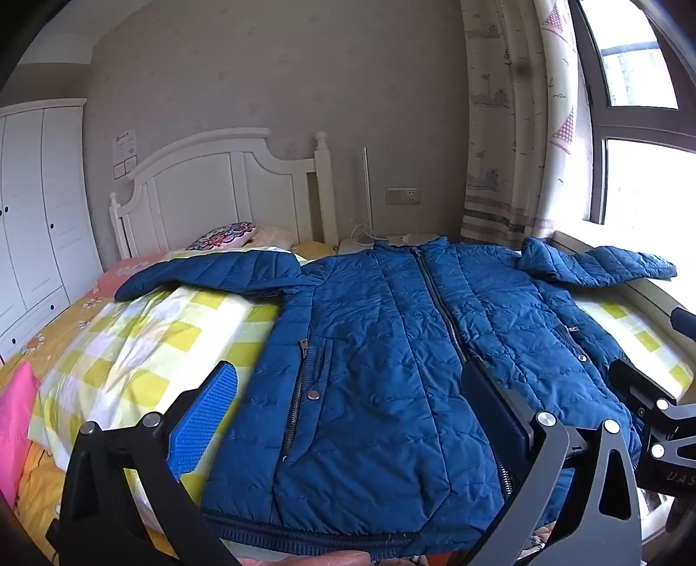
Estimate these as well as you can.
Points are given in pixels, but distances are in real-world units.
The distance of point (221, 117) from point (312, 289) is about 123.1 centimetres.
The depth at point (221, 117) is 107.9 centimetres.
From the lens, point (448, 453) is about 17.6 centimetres away.
The distance from the camera to point (548, 256) is 44.5 centimetres.
The depth of point (435, 512) is 13.5 centimetres.
Between point (448, 453) and point (474, 288), the distance is 32.4 centimetres.
The camera sees point (259, 189) at a depth of 122.9 centimetres.
